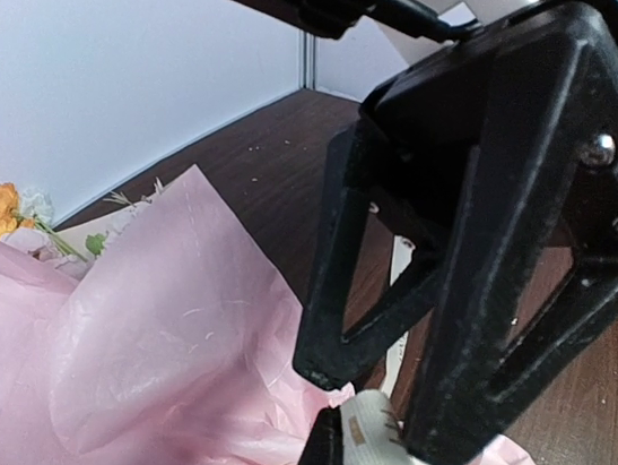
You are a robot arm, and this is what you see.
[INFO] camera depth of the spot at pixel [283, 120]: 65 centimeters
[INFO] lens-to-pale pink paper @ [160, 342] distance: 19 centimeters
